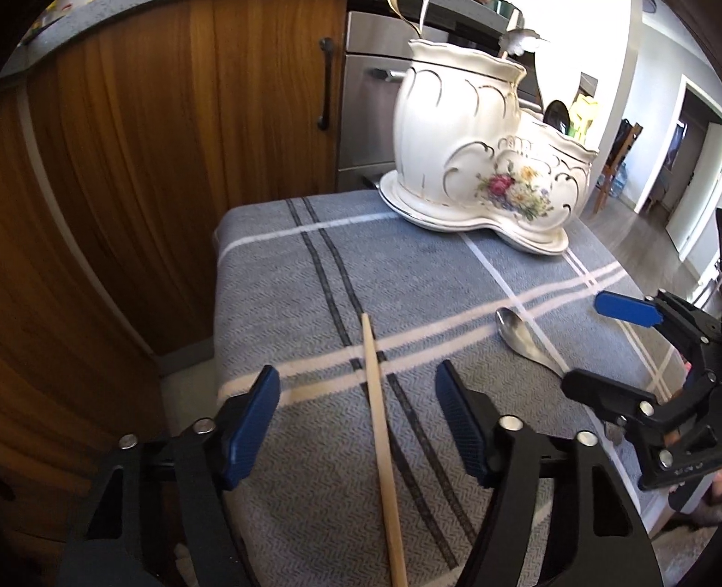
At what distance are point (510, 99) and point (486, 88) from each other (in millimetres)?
23

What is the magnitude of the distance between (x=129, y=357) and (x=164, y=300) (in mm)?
135

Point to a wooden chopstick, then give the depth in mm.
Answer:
[379,408], 131 mm

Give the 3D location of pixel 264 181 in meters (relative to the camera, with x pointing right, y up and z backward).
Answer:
(-0.152, 0.178, -0.408)

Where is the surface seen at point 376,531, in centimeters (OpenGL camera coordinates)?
(0.7, -10.4, -9.2)

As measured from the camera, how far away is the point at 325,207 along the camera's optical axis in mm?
239

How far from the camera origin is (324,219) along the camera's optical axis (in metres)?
0.229

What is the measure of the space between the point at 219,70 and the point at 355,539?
18.00 inches

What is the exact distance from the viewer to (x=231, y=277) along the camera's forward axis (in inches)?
7.15

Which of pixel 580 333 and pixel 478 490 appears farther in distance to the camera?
pixel 580 333

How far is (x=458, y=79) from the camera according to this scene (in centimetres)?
12.9

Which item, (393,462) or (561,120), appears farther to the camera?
(561,120)

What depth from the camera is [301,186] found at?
1.482 feet

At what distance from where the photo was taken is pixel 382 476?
0.356 ft

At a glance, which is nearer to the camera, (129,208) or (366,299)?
(366,299)

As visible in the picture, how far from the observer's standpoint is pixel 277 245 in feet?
0.669

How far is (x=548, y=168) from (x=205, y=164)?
1.339 ft

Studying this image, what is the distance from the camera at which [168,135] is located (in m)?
0.270
